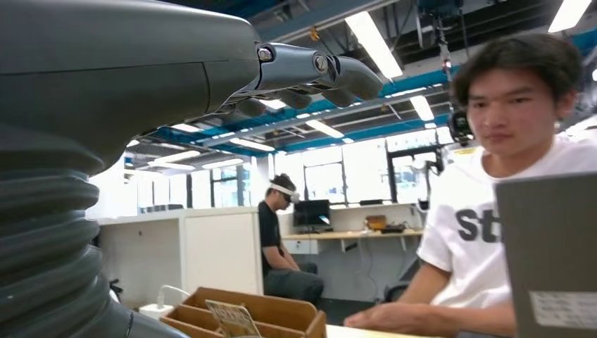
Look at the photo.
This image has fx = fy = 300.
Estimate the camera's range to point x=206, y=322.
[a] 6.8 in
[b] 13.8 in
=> [b]
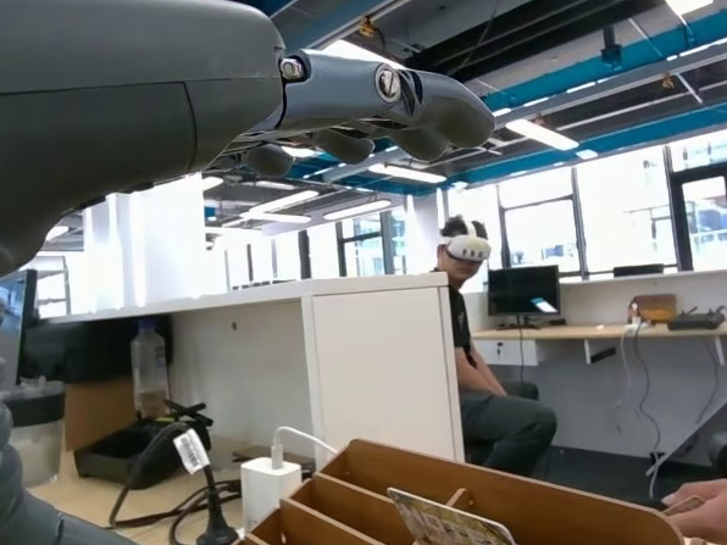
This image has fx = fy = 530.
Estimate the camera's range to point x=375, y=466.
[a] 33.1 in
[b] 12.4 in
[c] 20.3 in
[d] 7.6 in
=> [b]
